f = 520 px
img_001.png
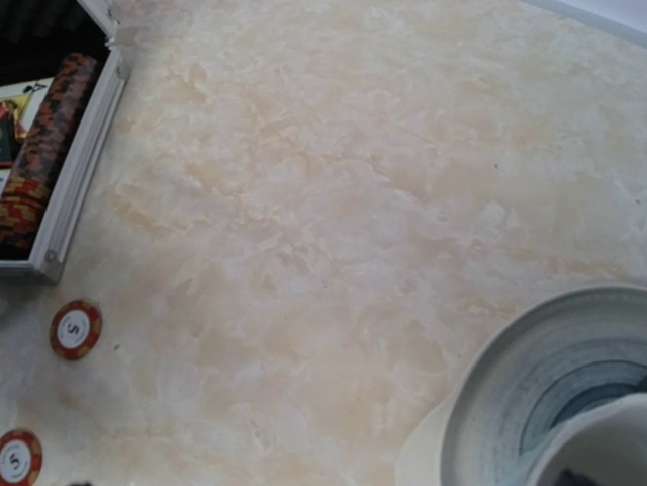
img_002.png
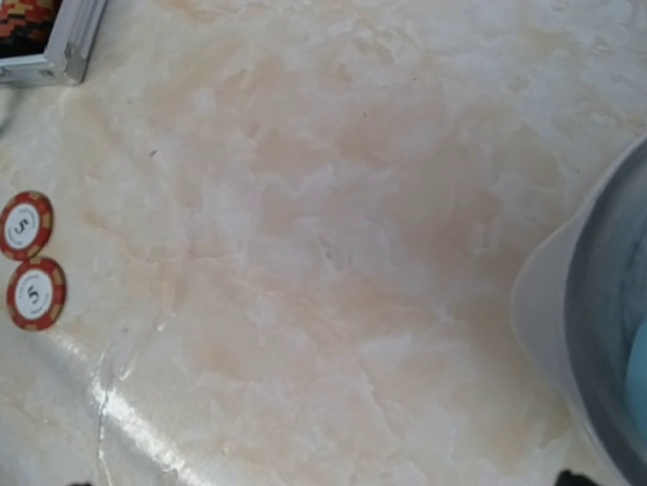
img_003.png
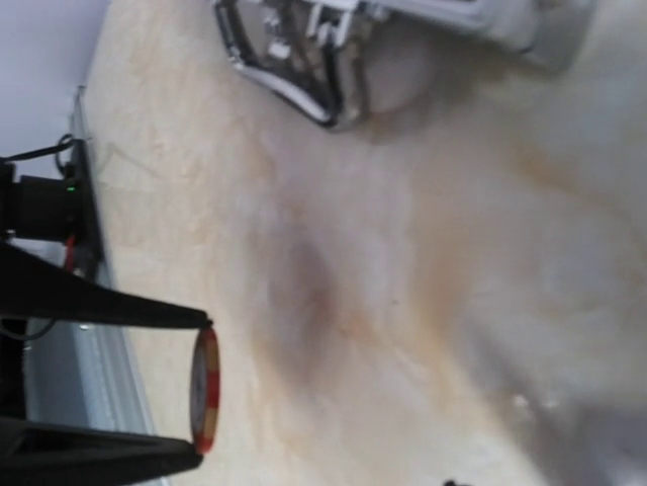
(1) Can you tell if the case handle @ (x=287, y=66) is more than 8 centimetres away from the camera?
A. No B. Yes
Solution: B
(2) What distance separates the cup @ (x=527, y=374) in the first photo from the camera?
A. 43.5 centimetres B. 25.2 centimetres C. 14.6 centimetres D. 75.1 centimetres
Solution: B
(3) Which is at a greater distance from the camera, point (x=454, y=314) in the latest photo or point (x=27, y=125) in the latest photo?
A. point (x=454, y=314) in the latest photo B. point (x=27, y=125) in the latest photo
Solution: B
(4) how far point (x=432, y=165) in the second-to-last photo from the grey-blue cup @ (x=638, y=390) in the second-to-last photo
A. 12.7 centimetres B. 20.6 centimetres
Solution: A
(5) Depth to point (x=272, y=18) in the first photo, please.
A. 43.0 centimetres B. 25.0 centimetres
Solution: A
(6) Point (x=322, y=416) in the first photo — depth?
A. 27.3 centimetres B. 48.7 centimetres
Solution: A
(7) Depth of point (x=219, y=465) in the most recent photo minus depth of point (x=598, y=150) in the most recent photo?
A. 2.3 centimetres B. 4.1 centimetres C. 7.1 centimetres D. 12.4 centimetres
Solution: D
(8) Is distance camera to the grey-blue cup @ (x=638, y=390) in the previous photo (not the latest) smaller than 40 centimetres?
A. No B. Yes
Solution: B
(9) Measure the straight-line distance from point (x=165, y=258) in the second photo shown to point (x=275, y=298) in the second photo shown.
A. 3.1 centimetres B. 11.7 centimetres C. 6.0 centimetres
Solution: C
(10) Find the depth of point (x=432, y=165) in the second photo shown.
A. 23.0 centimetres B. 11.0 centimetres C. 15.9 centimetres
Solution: A
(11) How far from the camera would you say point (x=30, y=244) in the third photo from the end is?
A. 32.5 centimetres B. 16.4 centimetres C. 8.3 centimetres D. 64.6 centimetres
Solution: A
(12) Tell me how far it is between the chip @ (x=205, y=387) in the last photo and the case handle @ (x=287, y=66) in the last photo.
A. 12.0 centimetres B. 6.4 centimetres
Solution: A
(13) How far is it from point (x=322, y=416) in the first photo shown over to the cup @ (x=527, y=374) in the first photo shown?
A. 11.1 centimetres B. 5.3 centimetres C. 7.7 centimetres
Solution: A
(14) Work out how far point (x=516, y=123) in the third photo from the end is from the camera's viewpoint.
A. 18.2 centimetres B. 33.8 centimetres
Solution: B
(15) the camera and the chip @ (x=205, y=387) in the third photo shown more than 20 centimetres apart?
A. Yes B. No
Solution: B
